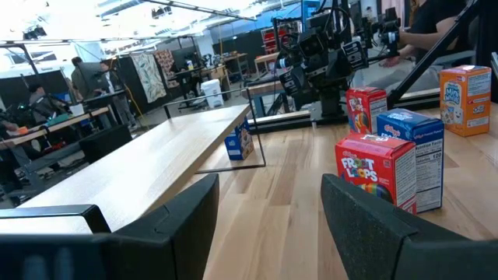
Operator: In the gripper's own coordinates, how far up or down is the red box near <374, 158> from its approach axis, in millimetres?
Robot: The gripper's vertical error to the red box near <374, 158>, expressed in its own frame, is 50 millimetres down.
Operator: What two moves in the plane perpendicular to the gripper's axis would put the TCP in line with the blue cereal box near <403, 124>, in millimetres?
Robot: The sideways and vertical offset from the gripper's axis to the blue cereal box near <403, 124> is 173 millimetres to the right and 28 millimetres down.
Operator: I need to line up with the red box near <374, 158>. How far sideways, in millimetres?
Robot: 118 millimetres to the right to line up with the red box near <374, 158>.
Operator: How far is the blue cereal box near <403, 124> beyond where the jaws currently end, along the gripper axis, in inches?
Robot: Approximately 7.7 inches.
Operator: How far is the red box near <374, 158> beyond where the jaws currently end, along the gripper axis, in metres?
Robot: 0.144 metres more.
